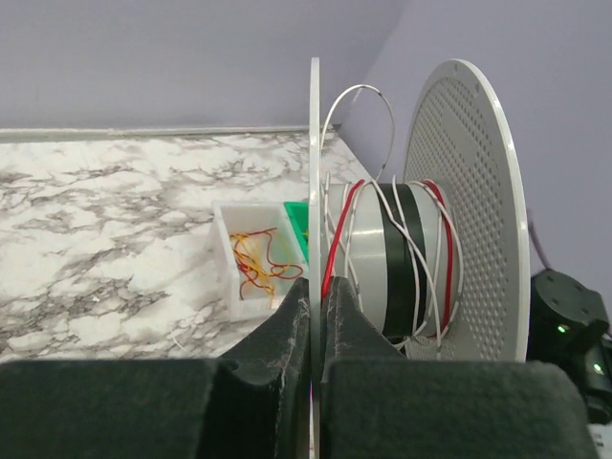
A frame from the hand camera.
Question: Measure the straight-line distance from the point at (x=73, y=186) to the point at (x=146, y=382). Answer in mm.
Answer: Somewhere around 724 mm.

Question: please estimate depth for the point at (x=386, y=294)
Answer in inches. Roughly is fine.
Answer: 7 in, roughly.

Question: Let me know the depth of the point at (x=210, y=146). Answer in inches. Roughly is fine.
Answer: It's 33 in away.

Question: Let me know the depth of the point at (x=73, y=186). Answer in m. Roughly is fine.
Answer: About 0.67 m.

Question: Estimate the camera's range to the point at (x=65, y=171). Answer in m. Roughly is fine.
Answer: The depth is 0.68 m.

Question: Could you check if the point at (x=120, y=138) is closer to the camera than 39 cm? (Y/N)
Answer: N

